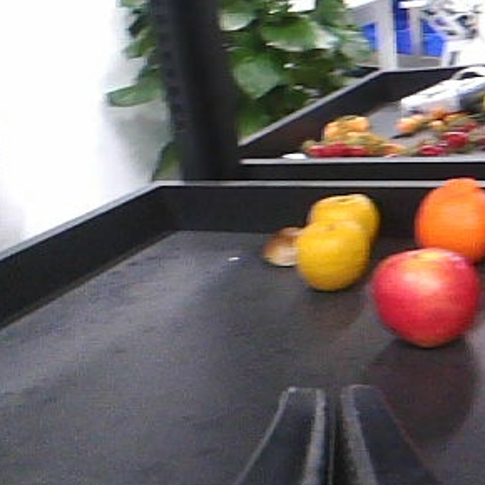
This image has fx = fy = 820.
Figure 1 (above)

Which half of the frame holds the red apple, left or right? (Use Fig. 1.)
right
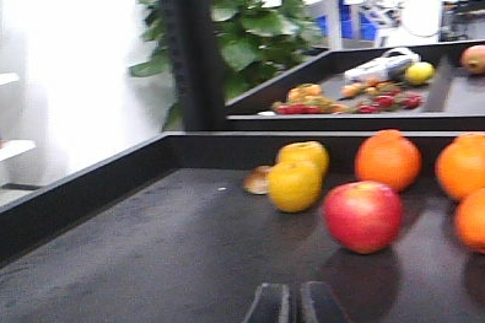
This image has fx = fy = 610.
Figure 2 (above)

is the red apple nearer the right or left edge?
right
